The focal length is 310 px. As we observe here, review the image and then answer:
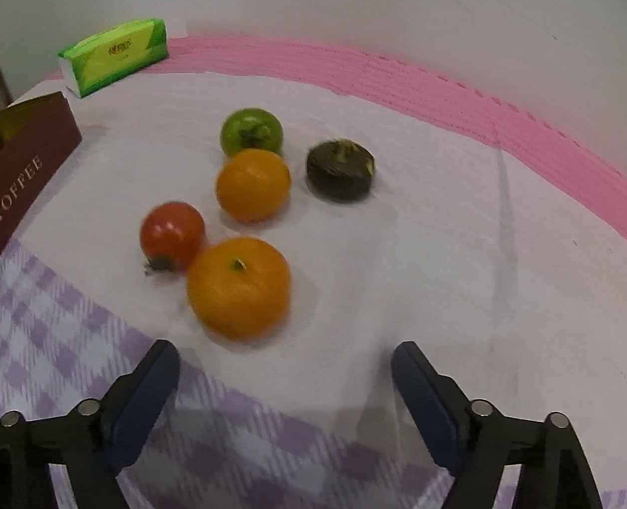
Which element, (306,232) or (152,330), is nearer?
(152,330)

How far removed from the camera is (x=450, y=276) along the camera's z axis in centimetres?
14.7

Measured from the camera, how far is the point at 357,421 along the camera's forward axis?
0.342 ft

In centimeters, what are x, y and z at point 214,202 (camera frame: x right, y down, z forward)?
(-5.5, -2.9, 16.3)

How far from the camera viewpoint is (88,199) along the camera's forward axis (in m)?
0.158

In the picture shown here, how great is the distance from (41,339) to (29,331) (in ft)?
0.039

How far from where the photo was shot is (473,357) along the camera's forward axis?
0.122 meters

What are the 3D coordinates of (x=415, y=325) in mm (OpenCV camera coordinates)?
(46, 31, 130)

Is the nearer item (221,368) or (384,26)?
(221,368)

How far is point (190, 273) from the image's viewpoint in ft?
0.352

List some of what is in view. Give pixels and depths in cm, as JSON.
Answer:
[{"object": "dark brown fruit", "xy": [339, 170], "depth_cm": 15.7}, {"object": "small red tomato", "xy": [172, 234], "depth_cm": 12.0}, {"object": "green tomato", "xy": [251, 132], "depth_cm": 16.0}, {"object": "tablecloth", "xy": [458, 271], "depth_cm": 14.9}]

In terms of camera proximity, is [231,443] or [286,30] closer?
[231,443]

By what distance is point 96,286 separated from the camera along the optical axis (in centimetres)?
12.4

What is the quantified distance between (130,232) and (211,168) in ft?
0.212

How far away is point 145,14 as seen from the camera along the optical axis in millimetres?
351

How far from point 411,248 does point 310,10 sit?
1.172ft

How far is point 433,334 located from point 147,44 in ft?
1.413

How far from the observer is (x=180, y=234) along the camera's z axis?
0.398ft
